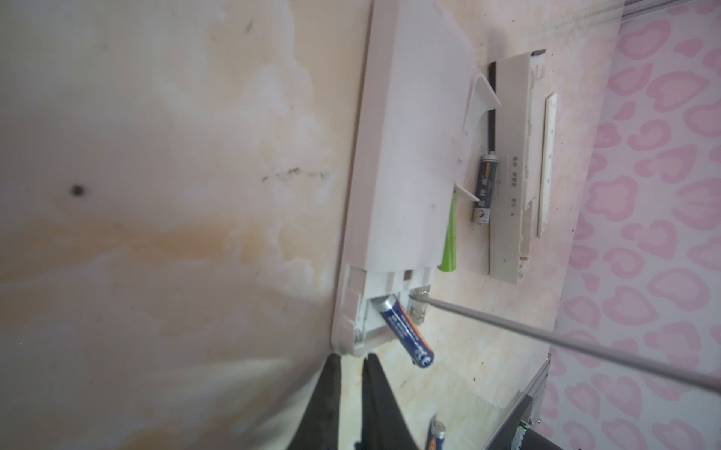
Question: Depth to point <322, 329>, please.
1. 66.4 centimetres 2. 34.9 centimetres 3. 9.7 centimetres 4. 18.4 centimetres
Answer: 3

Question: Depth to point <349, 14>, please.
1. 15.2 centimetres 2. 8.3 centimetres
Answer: 2

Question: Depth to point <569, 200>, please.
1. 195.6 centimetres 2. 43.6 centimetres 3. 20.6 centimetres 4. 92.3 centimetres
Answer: 2

